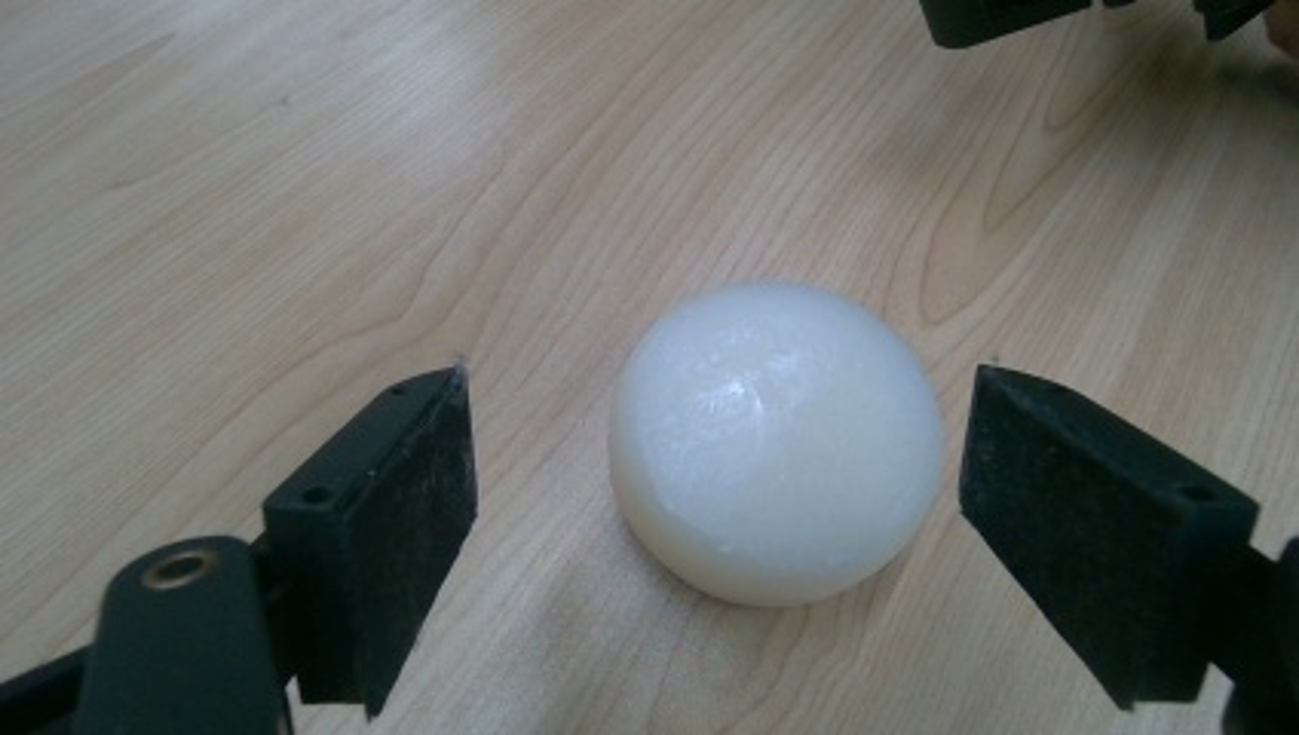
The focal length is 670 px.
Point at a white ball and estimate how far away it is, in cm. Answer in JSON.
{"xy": [776, 427], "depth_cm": 12.2}
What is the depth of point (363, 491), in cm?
6.7
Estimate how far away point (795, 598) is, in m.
0.121
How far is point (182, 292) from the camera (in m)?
0.186
